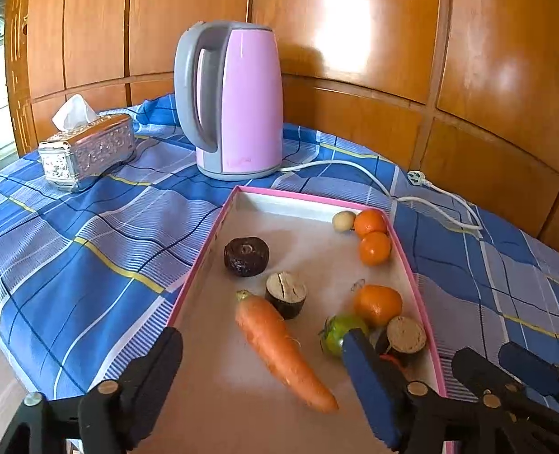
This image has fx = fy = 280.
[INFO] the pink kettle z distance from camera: 35.6 centimeters
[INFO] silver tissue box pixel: (x=87, y=152)
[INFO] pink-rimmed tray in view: yep
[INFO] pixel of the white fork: not visible
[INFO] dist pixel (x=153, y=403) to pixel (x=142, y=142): 60.2 centimeters
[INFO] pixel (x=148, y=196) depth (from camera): 36.9 centimeters
